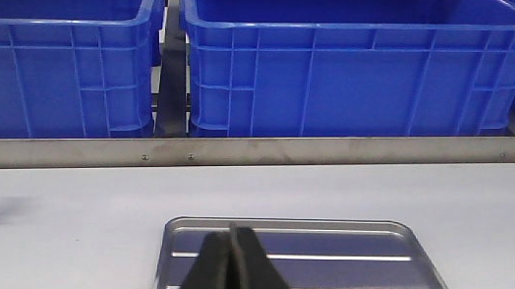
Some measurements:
How far do I shift left or right to line up with the shallow silvery-grey ribbed metal tray at (365, 276)?
A: right: 5 in B: left: 5 in
A: right: 5 in
Up or down, going by the wrist camera, to point the end effector at the shallow silvery-grey ribbed metal tray at (365, 276)?
A: down B: up
A: down
Report the distance the shallow silvery-grey ribbed metal tray at (365, 276) lies ahead of the fingertips along the gripper's heading.
A: 45 in B: 10 in C: 97 in D: 21 in
B: 10 in
